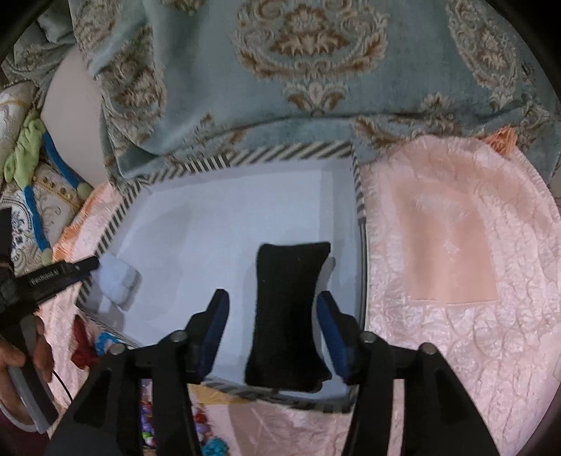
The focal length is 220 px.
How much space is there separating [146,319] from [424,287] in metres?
0.26

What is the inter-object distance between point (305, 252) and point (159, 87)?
335 millimetres

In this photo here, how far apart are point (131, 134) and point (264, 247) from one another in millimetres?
351

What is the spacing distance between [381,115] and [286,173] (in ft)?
0.49

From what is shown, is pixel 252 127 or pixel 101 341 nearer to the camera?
pixel 101 341

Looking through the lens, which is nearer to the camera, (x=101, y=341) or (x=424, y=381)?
(x=424, y=381)

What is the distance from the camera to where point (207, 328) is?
82 mm

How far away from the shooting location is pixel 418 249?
5.80 inches

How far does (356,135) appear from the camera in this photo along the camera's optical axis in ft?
0.72

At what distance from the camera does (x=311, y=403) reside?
0.10 meters

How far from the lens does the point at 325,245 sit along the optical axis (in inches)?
5.89

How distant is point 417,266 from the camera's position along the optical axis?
141mm

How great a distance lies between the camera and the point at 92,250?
1.030 feet

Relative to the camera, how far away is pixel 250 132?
266mm

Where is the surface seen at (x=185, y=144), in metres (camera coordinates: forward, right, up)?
(0.310, -0.142, 0.158)

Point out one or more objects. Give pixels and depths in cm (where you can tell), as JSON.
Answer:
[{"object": "blue bead bracelet", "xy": [105, 341]}, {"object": "red bow", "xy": [82, 351]}, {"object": "teal patterned blanket", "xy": [298, 69], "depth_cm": 20.9}, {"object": "black fuzzy band", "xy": [287, 315]}]

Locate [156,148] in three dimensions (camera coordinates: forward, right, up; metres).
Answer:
(0.330, -0.212, 0.168)
